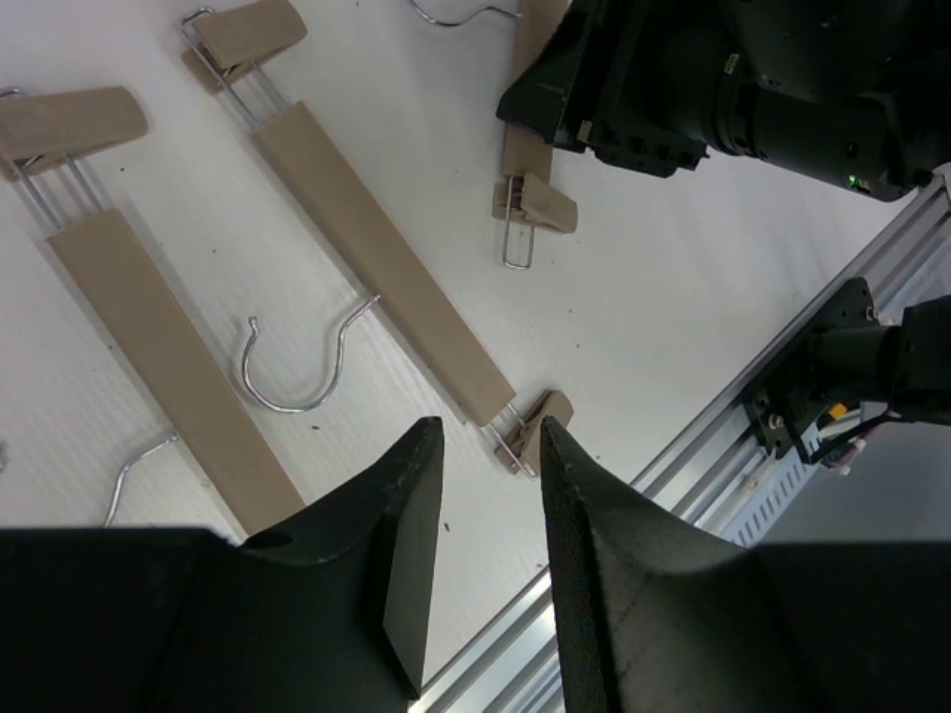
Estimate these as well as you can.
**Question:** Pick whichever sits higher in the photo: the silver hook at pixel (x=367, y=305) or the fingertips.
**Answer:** In the photo, the silver hook at pixel (x=367, y=305) appears higher than the fingertips.

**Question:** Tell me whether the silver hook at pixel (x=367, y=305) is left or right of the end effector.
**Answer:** Pretty sure it's left.

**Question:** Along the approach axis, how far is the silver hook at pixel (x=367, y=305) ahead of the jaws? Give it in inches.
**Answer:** It's 5.2in.

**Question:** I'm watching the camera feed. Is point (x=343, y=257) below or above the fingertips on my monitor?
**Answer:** In the 2D image, point (x=343, y=257) is above the fingertips.

